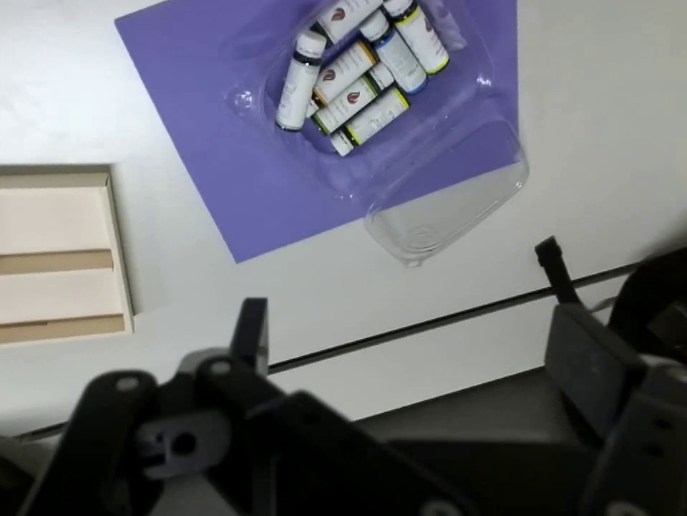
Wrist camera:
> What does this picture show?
It shows a robot gripper's view of a white table with a clear container of small bottles on a purple sheet and a wooden tray nearby.
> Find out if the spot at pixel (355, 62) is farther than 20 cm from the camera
Yep
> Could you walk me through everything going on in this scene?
Small labelled bottles are gathered in a clear plastic container that rests on a purple sheet on a pale tabletop. A divided wooden tray sits off to the left. Dark gripper parts fill much of the bottom of the view, with a gap or edge running across the white surface behind them.
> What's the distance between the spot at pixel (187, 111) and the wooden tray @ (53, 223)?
16.9 cm
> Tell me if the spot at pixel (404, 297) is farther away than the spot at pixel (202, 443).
Yep
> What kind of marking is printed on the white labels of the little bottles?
Several of the labels carry a small reddish, flame- or drop-like emblem.
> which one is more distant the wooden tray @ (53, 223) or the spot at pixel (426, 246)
The spot at pixel (426, 246)
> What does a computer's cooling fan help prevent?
Overheating
